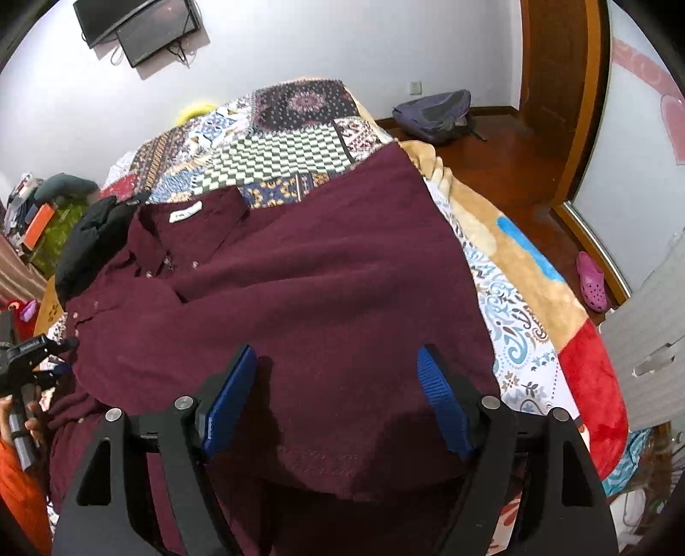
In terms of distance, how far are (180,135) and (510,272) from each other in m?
0.82

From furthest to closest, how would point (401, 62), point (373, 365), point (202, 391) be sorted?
point (401, 62) > point (373, 365) > point (202, 391)

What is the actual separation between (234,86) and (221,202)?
3.936 feet

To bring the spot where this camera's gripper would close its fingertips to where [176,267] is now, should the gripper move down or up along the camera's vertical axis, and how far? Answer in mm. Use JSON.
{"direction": "up", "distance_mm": 59}

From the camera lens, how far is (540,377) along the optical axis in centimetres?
11.3

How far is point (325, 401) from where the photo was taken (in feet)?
0.36

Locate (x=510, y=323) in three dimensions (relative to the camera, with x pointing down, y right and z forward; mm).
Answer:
(26, 115, 143)

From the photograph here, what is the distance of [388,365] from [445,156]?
4.435ft

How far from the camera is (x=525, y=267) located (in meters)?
0.18

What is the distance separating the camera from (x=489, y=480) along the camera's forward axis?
40 mm

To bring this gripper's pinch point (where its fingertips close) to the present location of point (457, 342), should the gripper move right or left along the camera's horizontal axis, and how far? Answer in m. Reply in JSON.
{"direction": "right", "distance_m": 0.061}

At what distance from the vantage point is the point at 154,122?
1003 mm

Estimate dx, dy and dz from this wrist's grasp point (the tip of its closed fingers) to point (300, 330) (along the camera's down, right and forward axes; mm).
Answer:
(-13, -18, 3)

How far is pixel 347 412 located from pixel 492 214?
25.4 centimetres

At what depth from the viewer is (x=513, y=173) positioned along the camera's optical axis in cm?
101.6

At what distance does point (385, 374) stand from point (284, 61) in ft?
4.88

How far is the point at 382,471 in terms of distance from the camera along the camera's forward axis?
9.1cm

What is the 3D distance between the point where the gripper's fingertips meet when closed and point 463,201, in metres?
0.23

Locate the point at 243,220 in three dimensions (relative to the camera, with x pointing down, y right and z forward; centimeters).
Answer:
(-8.5, -12.1, 33.4)

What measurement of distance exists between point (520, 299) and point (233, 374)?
186 mm

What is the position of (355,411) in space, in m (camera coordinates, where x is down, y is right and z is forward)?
(0.057, 0.009, 0.108)

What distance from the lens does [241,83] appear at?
1017 millimetres

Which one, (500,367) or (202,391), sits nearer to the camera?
(202,391)

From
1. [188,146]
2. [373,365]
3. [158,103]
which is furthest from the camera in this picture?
[158,103]

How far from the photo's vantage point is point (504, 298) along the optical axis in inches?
6.27

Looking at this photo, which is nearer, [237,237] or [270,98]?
[237,237]

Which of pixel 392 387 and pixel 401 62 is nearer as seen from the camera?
pixel 392 387
